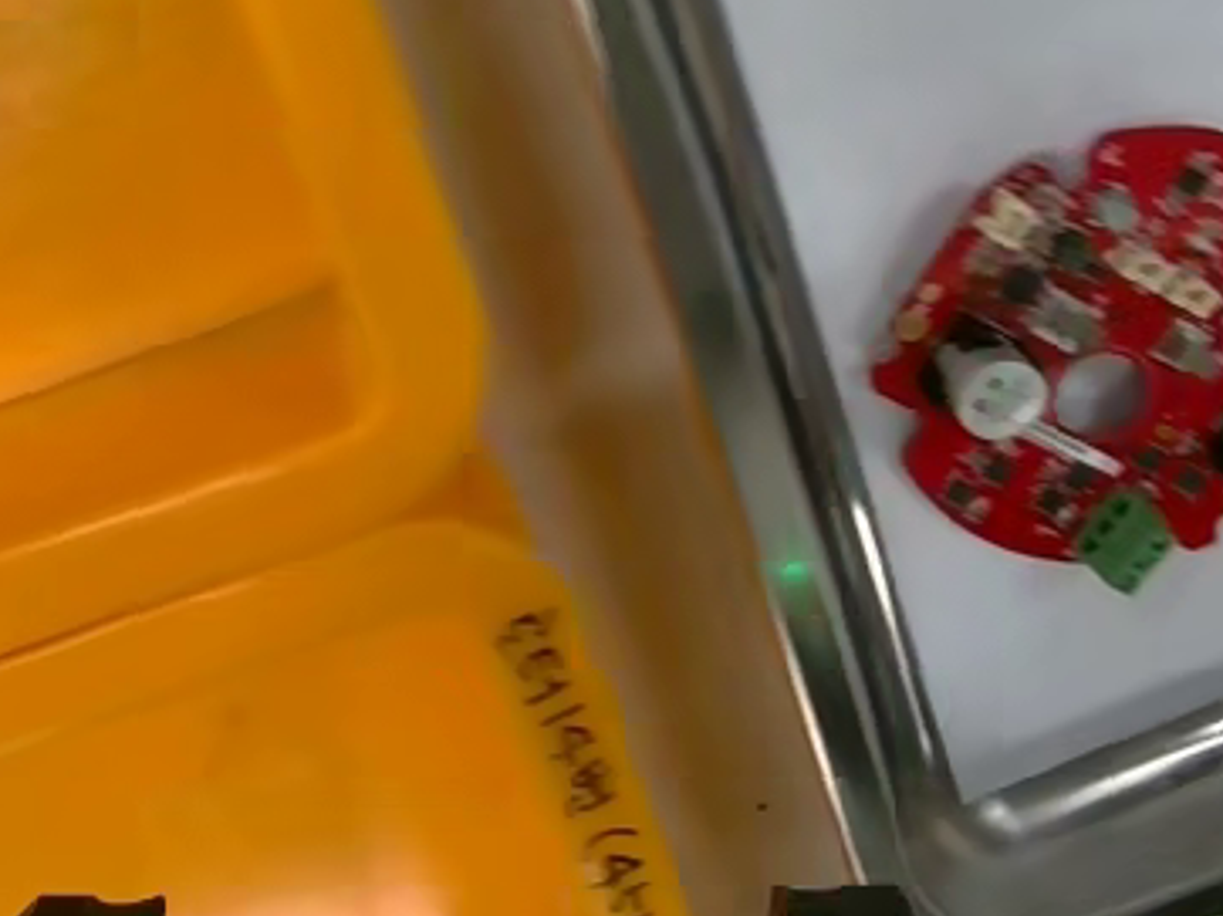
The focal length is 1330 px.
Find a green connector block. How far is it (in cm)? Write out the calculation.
Location: (1126, 535)
Edge pixels: (1095, 573), (1154, 504)
Size in pixels = √((1154 - 1095)² + (573 - 504)²) = 91 px
Physical size ≈ 1.8 cm
Distance from the camera = focal length · physical size / size in pixels = 1330 · 1.8 / 91 = 26.3 cm
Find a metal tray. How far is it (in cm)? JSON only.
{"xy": [1207, 806], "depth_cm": 27.6}
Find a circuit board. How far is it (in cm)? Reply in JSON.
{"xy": [1211, 282], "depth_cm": 24.5}
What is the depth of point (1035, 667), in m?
0.280
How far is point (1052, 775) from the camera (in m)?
0.287
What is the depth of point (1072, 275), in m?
0.244
